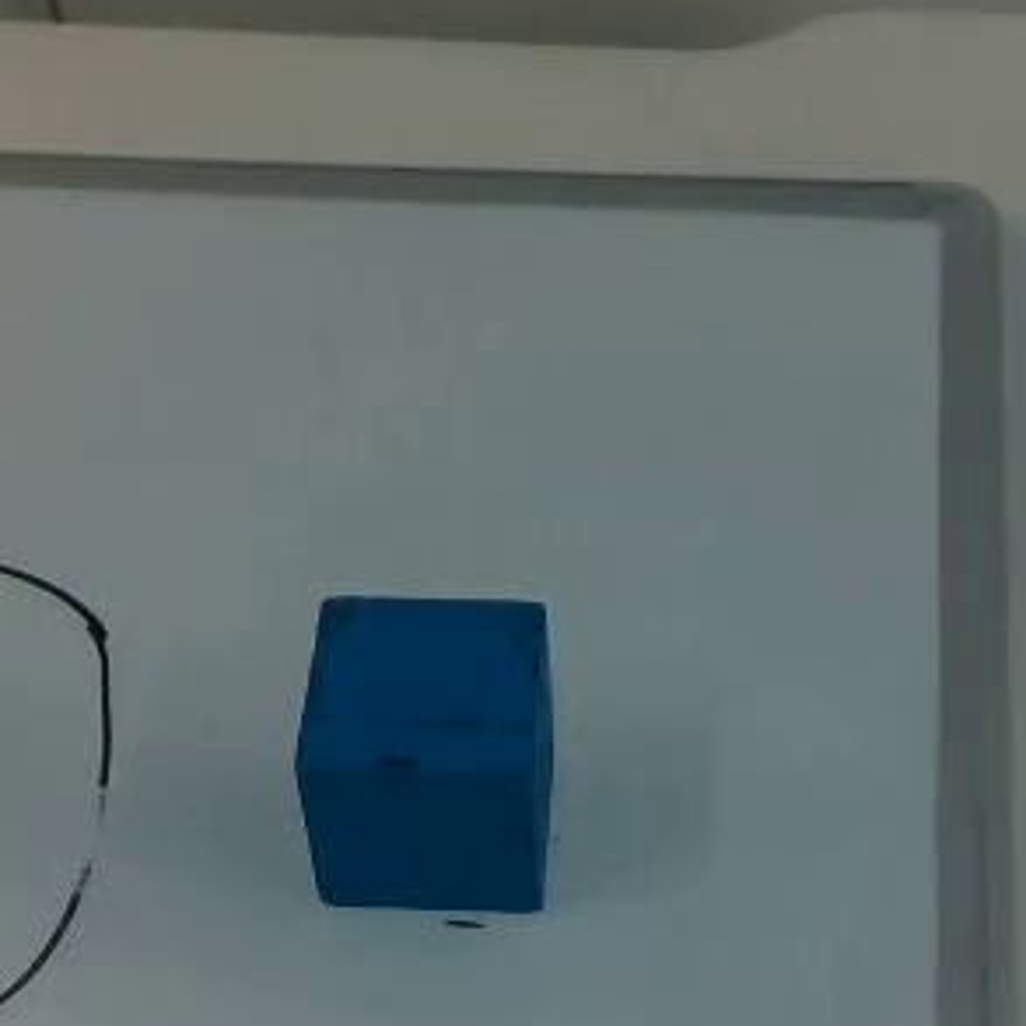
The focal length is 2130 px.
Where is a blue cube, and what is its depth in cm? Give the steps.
Pixel: (428, 733)
Endpoints: (418, 908), (430, 601)
Size in pixels = √((430 − 418)² + (908 − 601)²) = 307 px
Physical size ≈ 6.6 cm
Depth = focal length × physical size / size in pixels = 2130 × 6.6 / 307 = 45.8 cm
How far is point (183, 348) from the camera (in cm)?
59.7
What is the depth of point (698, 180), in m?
0.631
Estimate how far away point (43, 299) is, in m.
0.615
